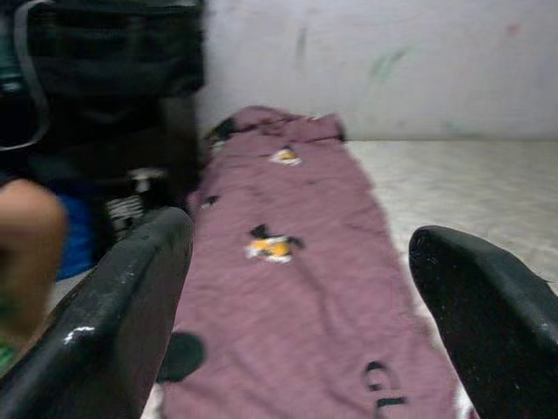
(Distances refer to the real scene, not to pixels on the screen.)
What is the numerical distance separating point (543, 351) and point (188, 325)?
554mm

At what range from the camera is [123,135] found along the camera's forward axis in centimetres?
99.4

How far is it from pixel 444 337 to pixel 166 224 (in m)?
0.07

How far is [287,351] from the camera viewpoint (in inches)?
19.59

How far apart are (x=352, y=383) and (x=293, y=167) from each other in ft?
2.27

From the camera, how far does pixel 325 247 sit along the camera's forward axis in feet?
2.35

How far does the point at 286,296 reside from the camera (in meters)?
0.60

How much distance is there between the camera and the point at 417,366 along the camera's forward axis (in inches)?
18.03

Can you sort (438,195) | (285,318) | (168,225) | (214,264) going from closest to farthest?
(168,225) → (285,318) → (214,264) → (438,195)

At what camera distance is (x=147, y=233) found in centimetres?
7.8

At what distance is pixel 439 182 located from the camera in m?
1.04

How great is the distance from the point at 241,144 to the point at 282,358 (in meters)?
0.83

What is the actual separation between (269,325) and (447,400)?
0.26 meters

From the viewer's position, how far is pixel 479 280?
0.07m

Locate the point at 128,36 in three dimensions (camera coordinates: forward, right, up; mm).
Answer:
(857, -379, 422)

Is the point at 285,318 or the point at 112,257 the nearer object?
the point at 112,257

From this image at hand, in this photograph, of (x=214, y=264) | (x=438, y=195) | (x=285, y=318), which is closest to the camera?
(x=285, y=318)

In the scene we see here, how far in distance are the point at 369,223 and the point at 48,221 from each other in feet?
2.18

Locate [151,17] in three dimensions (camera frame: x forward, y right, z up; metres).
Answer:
(0.851, -0.321, 0.463)

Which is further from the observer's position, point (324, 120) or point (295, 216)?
point (324, 120)

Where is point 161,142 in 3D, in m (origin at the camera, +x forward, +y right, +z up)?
(1.024, -0.354, 0.192)

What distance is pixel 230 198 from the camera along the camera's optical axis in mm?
896
